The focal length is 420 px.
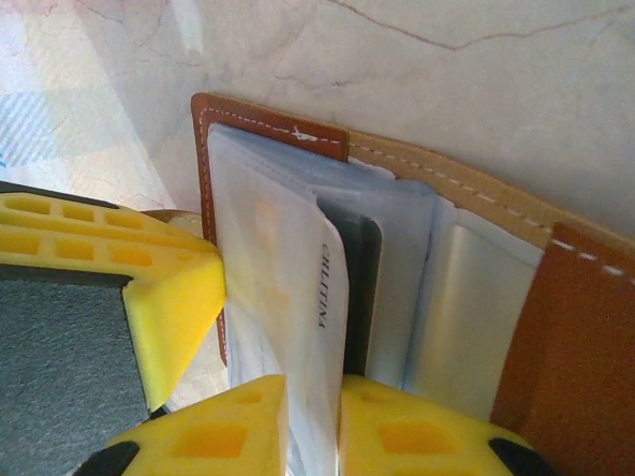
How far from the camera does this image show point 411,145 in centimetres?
7.6

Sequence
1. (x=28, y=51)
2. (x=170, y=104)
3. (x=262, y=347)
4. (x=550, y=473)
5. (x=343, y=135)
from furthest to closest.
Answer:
(x=28, y=51)
(x=170, y=104)
(x=262, y=347)
(x=343, y=135)
(x=550, y=473)

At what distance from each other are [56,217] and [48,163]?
0.24 metres

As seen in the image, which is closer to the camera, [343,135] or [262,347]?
[343,135]

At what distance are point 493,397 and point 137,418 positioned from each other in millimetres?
79

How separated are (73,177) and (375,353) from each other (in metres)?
0.25

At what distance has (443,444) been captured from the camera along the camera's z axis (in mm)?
66

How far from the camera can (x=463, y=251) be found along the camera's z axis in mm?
71

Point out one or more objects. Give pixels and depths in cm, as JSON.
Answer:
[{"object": "thin white card", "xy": [319, 261], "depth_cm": 8.0}, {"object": "dark grey card", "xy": [365, 263], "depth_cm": 7.9}]

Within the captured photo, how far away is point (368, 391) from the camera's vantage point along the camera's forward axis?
0.262 feet

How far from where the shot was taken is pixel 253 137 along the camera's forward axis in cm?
10.3

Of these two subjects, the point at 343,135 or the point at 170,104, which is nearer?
the point at 343,135

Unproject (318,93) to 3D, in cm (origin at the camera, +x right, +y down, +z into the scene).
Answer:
(0.0, -3.0, 8.8)

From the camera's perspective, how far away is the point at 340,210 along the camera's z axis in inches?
3.08

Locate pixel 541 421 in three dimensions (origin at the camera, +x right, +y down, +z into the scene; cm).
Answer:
(3.5, 2.9, 6.7)

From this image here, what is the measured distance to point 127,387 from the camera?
0.09m

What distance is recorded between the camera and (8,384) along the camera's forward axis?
0.262 feet

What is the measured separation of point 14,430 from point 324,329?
6.7cm
